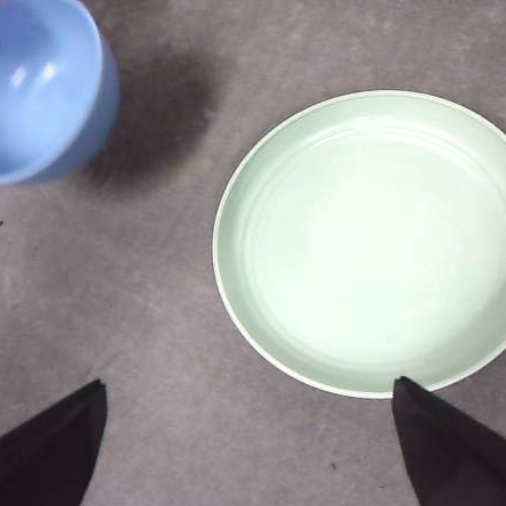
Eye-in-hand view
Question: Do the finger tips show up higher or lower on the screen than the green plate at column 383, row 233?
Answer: Lower.

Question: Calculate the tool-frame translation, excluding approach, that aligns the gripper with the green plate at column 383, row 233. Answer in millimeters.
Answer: 87 millimeters to the right / 26 millimeters down.

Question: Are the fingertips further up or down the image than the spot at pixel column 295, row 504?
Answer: Up.

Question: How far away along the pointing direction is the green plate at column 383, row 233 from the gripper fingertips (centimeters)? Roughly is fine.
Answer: 22 centimeters.

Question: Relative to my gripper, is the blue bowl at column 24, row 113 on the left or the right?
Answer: Left.

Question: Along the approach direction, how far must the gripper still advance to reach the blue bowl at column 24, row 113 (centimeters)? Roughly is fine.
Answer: 31 centimeters.

